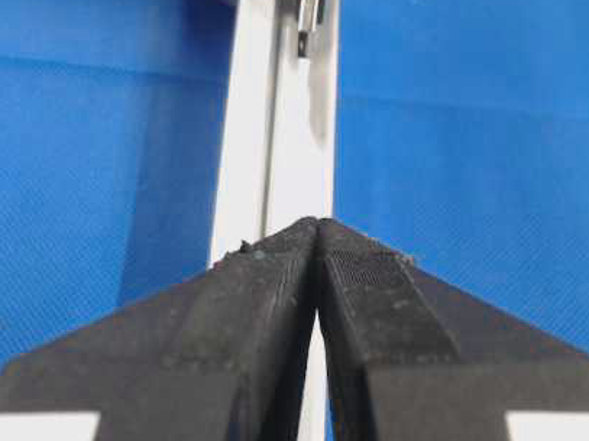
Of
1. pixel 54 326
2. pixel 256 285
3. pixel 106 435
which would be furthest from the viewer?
pixel 54 326

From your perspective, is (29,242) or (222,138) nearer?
(29,242)

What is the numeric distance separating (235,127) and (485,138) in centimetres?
8.2

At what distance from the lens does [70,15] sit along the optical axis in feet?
0.944

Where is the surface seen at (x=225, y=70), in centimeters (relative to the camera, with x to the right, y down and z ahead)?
(-2.1, -4.6, 28.3)

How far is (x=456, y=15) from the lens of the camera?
1.012 ft

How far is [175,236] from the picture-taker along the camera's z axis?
0.811 feet

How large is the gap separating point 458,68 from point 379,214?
6.6 cm

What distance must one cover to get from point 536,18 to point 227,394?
0.885ft

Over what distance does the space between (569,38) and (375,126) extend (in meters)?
0.082

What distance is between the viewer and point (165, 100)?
273mm

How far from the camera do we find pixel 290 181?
0.774 feet

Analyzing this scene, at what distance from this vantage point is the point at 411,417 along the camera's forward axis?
68mm

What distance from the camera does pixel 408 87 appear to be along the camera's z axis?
28.8cm

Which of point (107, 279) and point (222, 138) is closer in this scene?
point (107, 279)

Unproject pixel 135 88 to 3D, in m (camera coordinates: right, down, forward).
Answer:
(-0.047, -0.039, 0.274)

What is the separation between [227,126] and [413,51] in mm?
83

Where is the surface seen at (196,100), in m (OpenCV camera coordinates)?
(-0.029, -0.036, 0.274)

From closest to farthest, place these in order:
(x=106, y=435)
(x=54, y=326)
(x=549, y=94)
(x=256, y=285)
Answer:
1. (x=106, y=435)
2. (x=256, y=285)
3. (x=54, y=326)
4. (x=549, y=94)

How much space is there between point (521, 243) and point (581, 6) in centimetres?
10.7

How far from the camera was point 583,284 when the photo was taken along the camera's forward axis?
10.00 inches

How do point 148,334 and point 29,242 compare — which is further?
point 29,242

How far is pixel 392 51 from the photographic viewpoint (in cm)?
29.6
